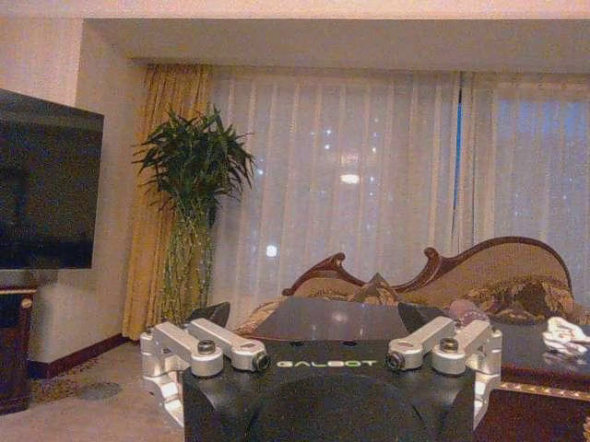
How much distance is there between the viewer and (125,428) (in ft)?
5.857

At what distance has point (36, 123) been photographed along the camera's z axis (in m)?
1.995

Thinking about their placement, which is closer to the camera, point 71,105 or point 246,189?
point 71,105

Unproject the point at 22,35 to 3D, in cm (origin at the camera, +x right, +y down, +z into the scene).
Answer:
(-180.4, -125.0, 237.8)

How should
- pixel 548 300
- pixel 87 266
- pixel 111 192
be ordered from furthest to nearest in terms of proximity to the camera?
1. pixel 111 192
2. pixel 87 266
3. pixel 548 300

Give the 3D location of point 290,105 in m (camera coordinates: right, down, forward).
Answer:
(-0.050, -1.001, 3.030)

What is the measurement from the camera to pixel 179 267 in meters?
2.316

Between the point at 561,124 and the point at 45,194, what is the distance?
11.893ft

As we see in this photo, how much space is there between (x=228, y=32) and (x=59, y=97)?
1.166m

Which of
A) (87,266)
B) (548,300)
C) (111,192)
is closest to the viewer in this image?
(548,300)

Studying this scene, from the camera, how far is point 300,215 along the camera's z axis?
9.821 feet

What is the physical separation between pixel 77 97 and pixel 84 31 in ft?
1.430

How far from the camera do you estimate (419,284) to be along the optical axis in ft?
7.446

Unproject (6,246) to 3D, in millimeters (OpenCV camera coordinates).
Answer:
(-1540, 112, 1914)

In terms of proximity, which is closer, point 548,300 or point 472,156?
point 548,300

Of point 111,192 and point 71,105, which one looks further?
point 111,192

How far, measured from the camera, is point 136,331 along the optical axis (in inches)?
112.37

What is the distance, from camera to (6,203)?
1909 millimetres

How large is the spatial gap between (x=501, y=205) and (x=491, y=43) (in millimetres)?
1188

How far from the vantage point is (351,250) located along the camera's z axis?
115.49 inches

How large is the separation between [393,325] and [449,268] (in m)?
1.597

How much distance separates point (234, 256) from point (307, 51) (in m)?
1.679

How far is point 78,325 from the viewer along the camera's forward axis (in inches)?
97.89
